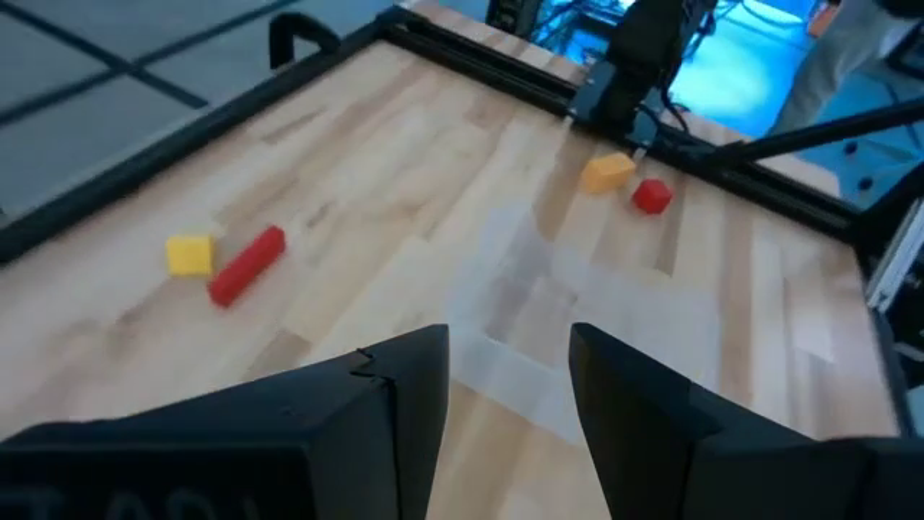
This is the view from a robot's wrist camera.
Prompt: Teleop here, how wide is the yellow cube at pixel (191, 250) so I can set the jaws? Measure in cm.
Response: Around 3.5 centimetres.

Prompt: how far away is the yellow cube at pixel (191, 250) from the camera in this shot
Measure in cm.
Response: Around 37.4 centimetres.

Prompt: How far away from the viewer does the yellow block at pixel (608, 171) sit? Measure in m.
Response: Around 0.554 metres.

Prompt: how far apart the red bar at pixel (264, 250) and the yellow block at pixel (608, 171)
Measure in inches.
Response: Around 15.3 inches.

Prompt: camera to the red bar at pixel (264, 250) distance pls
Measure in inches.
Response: Around 15.0 inches.

